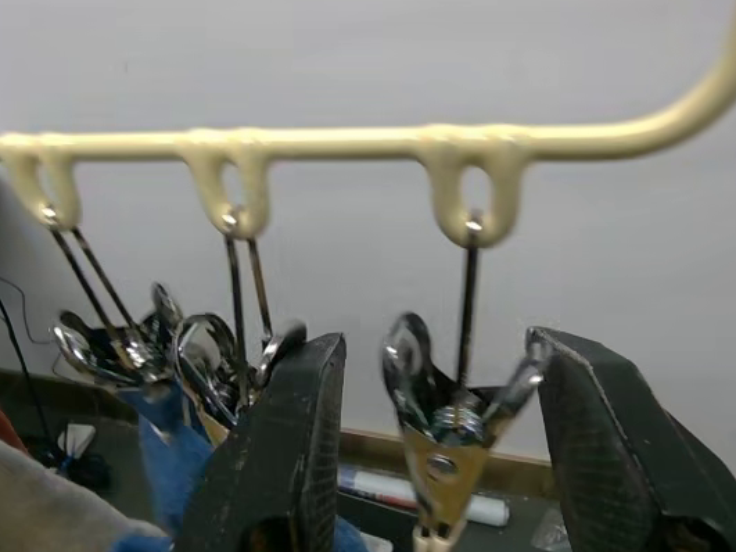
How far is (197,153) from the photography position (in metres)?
0.15

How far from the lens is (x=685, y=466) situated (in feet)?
0.21

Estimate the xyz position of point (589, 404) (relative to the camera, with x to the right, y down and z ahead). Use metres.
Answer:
(0.032, 0.018, 0.076)

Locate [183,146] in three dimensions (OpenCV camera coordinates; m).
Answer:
(-0.052, -0.037, 0.157)

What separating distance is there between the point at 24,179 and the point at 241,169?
8.9 centimetres

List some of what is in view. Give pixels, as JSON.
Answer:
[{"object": "bare metal clip", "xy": [438, 468]}]

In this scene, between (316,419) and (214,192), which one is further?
(214,192)

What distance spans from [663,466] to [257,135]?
0.416 feet

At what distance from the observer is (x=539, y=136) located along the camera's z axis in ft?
0.43

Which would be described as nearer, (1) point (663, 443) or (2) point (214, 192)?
(1) point (663, 443)

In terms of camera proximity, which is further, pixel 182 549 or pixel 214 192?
pixel 214 192

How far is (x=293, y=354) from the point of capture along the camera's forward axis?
91 millimetres

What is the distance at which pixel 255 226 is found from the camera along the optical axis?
171 millimetres

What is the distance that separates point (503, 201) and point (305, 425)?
9.2cm

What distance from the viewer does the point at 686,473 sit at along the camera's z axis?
0.06m

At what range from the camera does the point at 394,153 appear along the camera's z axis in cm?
14.8

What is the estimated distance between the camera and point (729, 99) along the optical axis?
0.423ft
